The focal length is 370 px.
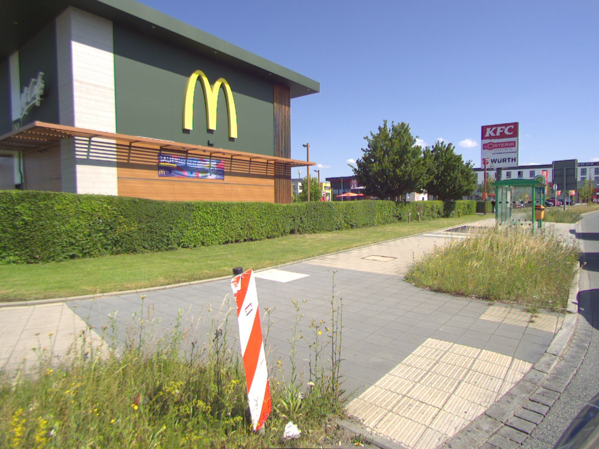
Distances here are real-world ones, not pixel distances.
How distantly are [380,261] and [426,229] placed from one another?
9983 mm

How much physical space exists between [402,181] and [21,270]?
66.7 ft

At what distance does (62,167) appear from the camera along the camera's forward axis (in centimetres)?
1537

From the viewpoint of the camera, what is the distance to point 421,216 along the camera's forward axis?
2524 centimetres

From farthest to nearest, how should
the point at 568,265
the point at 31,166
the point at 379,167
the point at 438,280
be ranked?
the point at 379,167 → the point at 31,166 → the point at 568,265 → the point at 438,280

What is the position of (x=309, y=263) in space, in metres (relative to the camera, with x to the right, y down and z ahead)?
(0.26, 0.96, 9.34)

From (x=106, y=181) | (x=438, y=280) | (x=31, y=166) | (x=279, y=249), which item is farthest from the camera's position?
(x=31, y=166)

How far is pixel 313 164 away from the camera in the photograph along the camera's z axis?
82.7ft

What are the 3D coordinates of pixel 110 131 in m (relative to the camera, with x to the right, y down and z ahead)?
(-7.90, -3.75, 15.50)

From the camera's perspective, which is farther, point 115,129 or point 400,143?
point 400,143

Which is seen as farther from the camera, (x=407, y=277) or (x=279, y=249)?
(x=279, y=249)

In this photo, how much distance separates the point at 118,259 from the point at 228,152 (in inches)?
422

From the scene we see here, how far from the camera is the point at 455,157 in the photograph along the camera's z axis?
30.9 meters

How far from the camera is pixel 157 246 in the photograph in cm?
1108

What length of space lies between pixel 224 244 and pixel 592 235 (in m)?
17.8

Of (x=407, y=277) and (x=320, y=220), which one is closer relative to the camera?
(x=407, y=277)

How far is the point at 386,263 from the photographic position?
9368mm

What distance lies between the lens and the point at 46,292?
6.06 meters

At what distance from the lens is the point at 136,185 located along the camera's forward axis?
16.5 meters

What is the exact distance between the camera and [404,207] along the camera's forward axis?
24432 mm

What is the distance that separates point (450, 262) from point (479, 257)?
0.81m

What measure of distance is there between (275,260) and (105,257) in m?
4.46

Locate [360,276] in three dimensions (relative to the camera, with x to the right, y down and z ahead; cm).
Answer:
(129, 105, 783)
